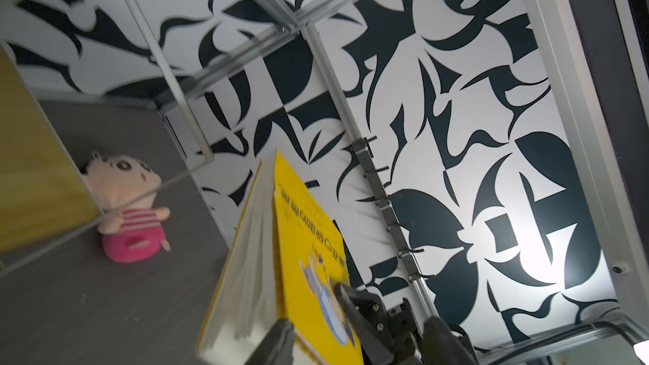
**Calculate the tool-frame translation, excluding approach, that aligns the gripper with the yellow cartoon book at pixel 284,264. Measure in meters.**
0.043 meters to the left; 0.028 meters down

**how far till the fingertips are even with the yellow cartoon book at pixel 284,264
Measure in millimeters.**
65 millimeters

